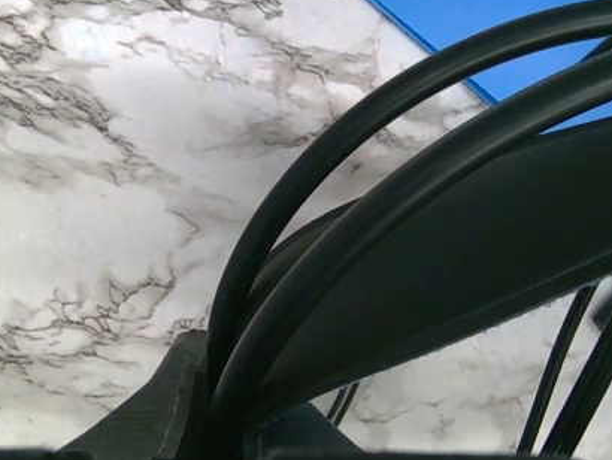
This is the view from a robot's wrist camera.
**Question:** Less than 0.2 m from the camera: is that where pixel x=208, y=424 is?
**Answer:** yes

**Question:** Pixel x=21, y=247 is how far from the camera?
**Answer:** 0.248 m

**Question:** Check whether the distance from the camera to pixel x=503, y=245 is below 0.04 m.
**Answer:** no

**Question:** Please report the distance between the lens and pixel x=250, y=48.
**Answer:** 0.265 m

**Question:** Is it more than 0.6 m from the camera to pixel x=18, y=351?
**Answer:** no

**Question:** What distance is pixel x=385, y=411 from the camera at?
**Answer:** 0.333 m

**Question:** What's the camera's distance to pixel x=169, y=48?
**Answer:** 0.253 m

